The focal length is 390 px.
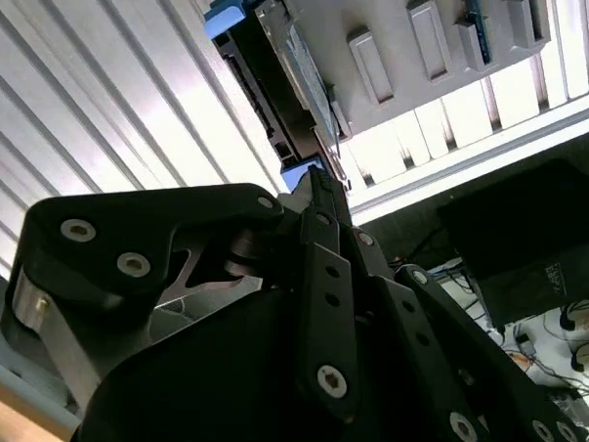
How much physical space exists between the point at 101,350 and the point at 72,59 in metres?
0.32

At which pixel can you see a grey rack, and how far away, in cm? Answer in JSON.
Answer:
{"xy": [427, 45], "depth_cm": 28.6}

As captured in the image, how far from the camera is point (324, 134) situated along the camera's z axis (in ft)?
0.61

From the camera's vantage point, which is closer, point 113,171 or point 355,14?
point 355,14

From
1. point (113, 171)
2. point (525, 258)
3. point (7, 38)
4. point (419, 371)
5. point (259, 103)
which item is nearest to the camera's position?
point (419, 371)

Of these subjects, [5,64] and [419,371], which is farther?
[5,64]

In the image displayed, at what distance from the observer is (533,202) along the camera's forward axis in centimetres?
112.5

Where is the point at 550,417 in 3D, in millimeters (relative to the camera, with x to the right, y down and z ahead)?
(57, 44, 86)

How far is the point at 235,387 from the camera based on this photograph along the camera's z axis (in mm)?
65

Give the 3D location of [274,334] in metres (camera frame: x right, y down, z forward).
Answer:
(-0.004, 0.023, 0.079)

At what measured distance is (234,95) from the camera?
32.2 centimetres

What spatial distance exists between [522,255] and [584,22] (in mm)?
864

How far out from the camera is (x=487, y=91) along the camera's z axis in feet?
1.04

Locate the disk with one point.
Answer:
(303, 69)

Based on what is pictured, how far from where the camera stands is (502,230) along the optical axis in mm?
1115

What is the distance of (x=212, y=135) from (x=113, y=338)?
0.29 meters

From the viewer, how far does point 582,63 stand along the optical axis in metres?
0.30

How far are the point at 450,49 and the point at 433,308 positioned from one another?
0.823 feet

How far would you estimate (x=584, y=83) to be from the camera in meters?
0.31
